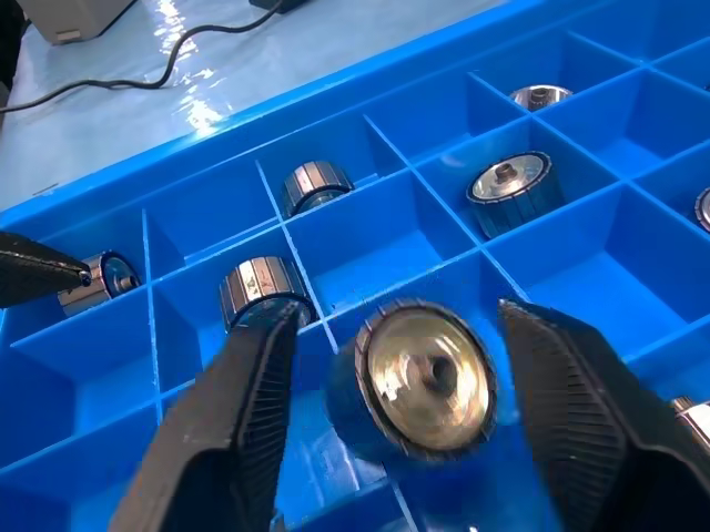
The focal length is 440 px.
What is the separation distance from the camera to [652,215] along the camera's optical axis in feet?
0.476

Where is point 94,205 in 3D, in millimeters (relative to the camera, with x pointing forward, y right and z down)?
(178, -104, -24)

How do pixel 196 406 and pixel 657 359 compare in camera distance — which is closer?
pixel 196 406

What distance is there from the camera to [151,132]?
13.52 inches

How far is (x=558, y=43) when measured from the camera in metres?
0.210

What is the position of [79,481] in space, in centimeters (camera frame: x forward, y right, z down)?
(14.3, -8.9, 7.2)

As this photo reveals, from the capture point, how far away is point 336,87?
0.188 metres

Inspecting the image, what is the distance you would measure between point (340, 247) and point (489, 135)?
0.077 meters

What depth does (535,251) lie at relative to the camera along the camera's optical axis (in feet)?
0.515

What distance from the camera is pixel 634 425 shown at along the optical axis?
61 millimetres

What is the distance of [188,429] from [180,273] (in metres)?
0.112

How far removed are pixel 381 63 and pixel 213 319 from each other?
13.2cm

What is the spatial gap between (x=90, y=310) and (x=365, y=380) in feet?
0.384

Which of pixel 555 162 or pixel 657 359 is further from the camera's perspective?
pixel 555 162

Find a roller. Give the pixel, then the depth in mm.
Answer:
(427, 382), 103 mm

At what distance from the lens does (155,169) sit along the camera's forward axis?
0.180 m

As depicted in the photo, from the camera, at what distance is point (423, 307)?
11.2 cm

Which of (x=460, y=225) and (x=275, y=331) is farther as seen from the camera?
(x=460, y=225)
